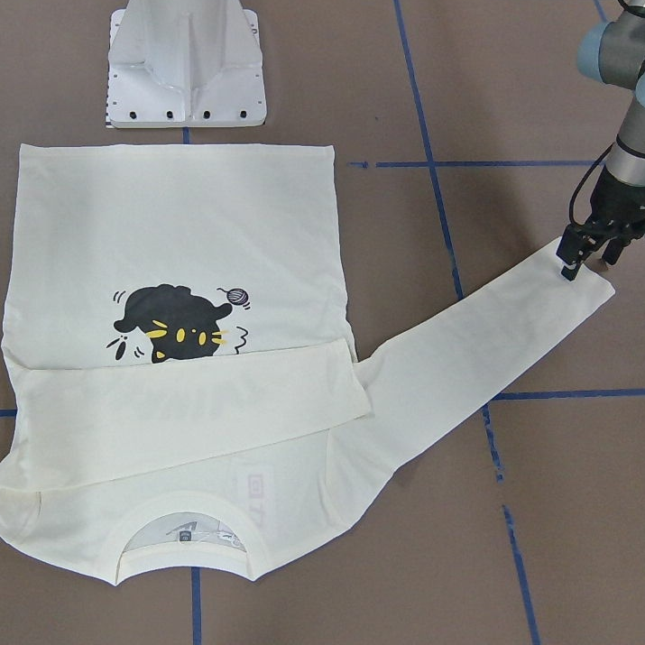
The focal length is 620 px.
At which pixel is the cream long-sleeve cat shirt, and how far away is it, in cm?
(188, 378), 84.1 cm
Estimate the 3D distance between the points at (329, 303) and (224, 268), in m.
0.163
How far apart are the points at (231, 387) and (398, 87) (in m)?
0.632
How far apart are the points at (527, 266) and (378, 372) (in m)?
0.305
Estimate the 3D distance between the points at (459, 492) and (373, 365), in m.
0.196
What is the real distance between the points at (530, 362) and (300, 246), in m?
0.367
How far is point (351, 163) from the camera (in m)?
1.013
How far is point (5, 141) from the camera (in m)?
1.009
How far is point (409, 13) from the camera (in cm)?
118.4
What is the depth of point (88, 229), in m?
0.942
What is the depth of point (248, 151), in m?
1.010
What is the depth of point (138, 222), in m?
0.952
